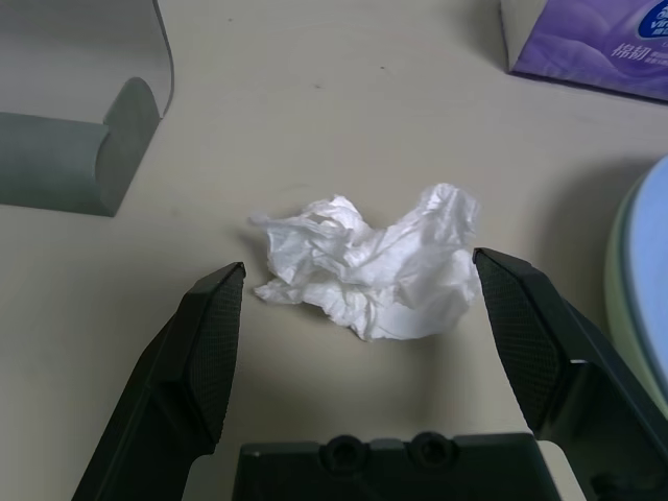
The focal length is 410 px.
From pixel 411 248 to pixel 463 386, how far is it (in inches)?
1.81

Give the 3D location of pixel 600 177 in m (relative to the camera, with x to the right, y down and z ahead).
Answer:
(0.128, -0.034, 0.191)

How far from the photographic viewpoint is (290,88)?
0.631ft

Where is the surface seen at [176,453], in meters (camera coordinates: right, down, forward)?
(-0.031, 0.042, 0.083)

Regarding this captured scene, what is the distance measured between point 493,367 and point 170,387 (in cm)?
9.9

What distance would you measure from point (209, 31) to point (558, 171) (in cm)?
18.4

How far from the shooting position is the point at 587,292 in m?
0.153

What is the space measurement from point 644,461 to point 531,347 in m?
0.028

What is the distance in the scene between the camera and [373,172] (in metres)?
0.171

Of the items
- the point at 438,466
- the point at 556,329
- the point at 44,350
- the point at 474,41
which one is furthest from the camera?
the point at 474,41

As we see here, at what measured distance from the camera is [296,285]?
0.427ft

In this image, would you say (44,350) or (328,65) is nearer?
(44,350)

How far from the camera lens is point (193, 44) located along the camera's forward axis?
199 millimetres

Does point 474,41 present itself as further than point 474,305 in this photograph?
Yes

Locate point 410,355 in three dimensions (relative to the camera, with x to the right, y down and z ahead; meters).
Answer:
(0.026, 0.034, 0.129)

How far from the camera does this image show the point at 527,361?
0.091 metres

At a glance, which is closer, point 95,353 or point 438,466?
point 438,466

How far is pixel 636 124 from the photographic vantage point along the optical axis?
0.221 meters

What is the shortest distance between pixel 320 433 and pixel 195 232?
0.078 metres

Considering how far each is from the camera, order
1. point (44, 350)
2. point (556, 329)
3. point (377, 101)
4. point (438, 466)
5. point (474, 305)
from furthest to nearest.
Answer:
point (377, 101), point (474, 305), point (44, 350), point (556, 329), point (438, 466)

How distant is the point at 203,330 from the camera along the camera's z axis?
9.1cm

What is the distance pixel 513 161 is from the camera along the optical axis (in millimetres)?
189

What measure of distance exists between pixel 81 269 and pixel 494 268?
124 mm
